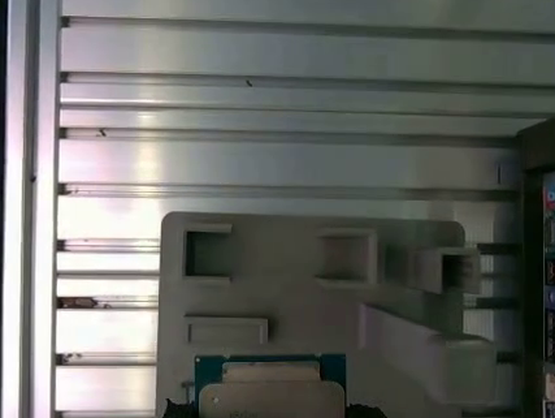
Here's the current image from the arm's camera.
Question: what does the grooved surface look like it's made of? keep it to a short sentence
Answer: it looks like bare metal, probably aluminium.

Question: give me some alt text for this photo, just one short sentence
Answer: top-down view of a grey fixture plate on a slotted metal work surface.

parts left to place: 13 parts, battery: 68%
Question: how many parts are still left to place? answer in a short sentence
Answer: there are 13 parts left to place.

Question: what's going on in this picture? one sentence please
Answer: a grey plate with several raised holders sits on a shiny, grooved surface, with a blue-edged piece at the bottom of the view.

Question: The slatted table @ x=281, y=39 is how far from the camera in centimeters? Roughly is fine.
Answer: About 38 centimeters.

